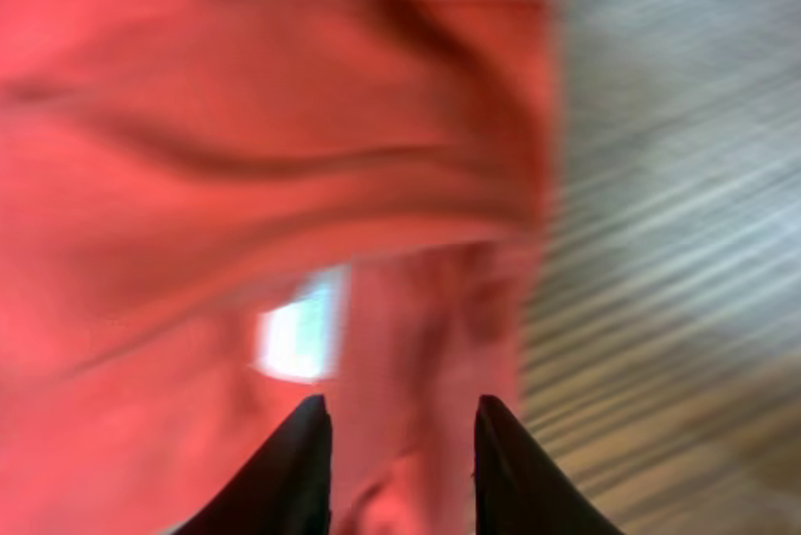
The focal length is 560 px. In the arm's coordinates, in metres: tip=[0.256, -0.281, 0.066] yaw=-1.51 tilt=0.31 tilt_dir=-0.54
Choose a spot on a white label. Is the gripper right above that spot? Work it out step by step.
White label: pixel (300, 326)
Where the gripper would land: (358, 284)
Gap right in the picture ≈ -0.018 m
Gap up in the picture ≈ -0.013 m
Picture right, in the arm's axes = (cos(yaw), sin(yaw)) = (cos(-1.51), sin(-1.51)) = (0.061, -0.998)
Picture up, in the arm's axes = (-sin(yaw), cos(yaw)) = (0.998, 0.061)
Move = gap right × picture right + gap up × picture up = -0.018 × (0.061, -0.998) + (-0.013) × (0.998, 0.061) = (-0.014, 0.017) m
Goal = tip + move = (0.256, -0.281) + (-0.014, 0.017) = (0.242, -0.264) m
Length of the move = √((-0.014)² + 0.017²) = 0.022 m
Lined up (within 0.02 m)? 0.022 ≥ 0.02, so no
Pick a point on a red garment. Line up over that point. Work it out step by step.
Red garment: pixel (196, 104)
Where the gripper would land: (358, 284)
Gap right in the picture ≈ -0.045 m
Gap up in the picture ≈ 0.053 m
Picture right, in the arm's axes = (cos(yaw), sin(yaw)) = (cos(-1.51), sin(-1.51)) = (0.061, -0.998)
Picture up, in the arm's axes = (-sin(yaw), cos(yaw)) = (0.998, 0.061)
Move = gap right × picture right + gap up × picture up = -0.045 × (0.061, -0.998) + 0.053 × (0.998, 0.061) = (0.050, 0.048) m
Goal = tip + move = (0.256, -0.281) + (0.050, 0.048) = (0.306, -0.233) m
Length of the move = √(0.050² + 0.048²) = 0.069 m
Lined up before moving (within 0.02 m)? 0.069 ≥ 0.02, so no
